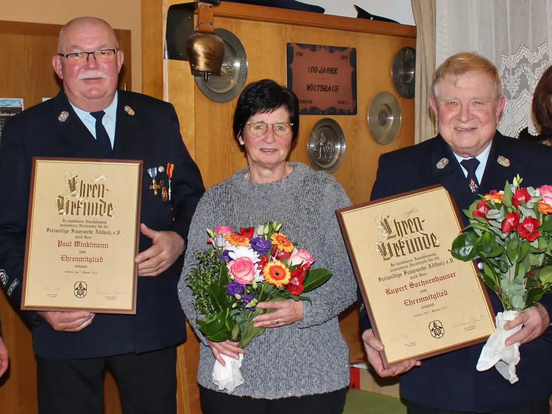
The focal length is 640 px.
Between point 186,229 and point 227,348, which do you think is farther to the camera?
point 186,229

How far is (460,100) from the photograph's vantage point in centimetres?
197

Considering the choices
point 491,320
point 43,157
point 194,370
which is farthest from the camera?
point 194,370

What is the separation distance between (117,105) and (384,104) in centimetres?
217

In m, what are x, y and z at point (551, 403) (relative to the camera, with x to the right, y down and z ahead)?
(1.16, 0.83, 2.76)

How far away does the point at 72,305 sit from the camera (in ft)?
6.90

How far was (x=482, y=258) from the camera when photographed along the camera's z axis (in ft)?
6.17

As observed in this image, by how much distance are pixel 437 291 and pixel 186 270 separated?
2.69 feet

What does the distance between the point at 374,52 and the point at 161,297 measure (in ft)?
7.88

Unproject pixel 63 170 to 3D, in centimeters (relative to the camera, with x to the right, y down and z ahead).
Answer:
(-71, -12, 214)

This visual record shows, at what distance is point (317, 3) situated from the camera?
4.98m

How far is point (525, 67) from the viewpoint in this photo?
3.69m

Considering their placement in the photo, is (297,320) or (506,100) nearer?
(297,320)

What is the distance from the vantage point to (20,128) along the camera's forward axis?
2327mm

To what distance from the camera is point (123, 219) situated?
2.15 metres

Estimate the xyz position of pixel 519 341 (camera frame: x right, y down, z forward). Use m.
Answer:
(0.68, 0.38, 1.83)

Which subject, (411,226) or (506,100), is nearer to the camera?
(411,226)

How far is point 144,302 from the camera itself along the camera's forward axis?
7.75ft

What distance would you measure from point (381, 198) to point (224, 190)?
0.57 m

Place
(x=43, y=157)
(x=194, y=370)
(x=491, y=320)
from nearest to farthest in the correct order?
(x=491, y=320) → (x=43, y=157) → (x=194, y=370)

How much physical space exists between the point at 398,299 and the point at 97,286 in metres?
0.97

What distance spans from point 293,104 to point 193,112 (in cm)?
114

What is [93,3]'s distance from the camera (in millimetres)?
3993
